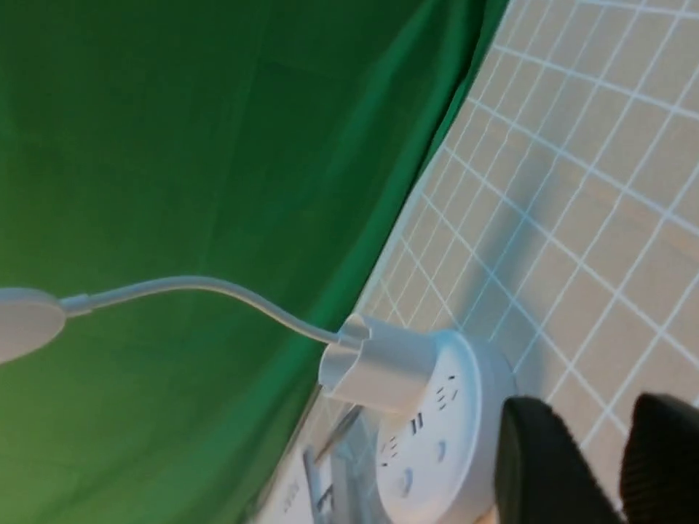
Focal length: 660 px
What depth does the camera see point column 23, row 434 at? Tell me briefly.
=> The depth is 71.8 cm.
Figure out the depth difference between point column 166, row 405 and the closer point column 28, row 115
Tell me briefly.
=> My estimate is 13.5 cm.
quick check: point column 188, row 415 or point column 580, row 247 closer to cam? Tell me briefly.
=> Point column 580, row 247, it seems.
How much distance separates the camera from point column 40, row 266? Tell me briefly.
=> Maybe 65.1 cm.
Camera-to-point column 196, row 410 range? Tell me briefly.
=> Roughly 74.2 cm from the viewpoint.
